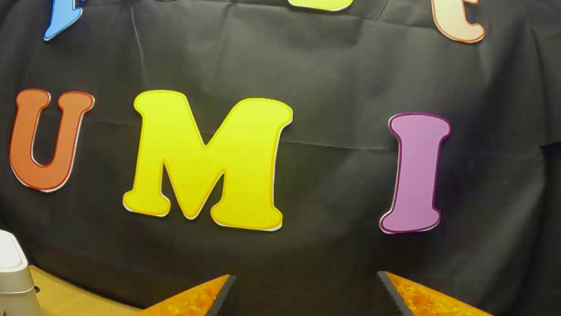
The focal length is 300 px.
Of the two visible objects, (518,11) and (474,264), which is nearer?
(474,264)

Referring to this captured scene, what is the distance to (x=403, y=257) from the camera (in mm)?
584

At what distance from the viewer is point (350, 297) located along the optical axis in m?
0.599

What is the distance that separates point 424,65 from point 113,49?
0.789 metres

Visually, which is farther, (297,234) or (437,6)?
(437,6)

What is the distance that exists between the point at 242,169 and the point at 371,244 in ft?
1.060

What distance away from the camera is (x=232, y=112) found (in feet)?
1.943

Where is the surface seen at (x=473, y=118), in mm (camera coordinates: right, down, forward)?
(473, -107, 602)

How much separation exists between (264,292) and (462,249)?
1.572 ft

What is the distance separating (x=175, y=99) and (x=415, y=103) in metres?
0.534

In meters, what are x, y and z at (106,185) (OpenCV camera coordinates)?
(-0.401, 0.074, 0.585)

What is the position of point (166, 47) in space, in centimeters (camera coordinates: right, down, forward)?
(-28.1, -29.6, 62.0)

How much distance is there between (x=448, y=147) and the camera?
0.586 meters

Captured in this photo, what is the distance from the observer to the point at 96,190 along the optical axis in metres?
0.583

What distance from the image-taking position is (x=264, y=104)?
23.41 inches

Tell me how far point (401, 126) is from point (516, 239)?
0.480 meters

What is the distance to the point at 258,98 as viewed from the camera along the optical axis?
60.0 centimetres

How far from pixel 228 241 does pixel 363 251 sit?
0.944ft

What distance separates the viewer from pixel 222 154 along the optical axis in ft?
1.917

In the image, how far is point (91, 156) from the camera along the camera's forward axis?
0.585 m
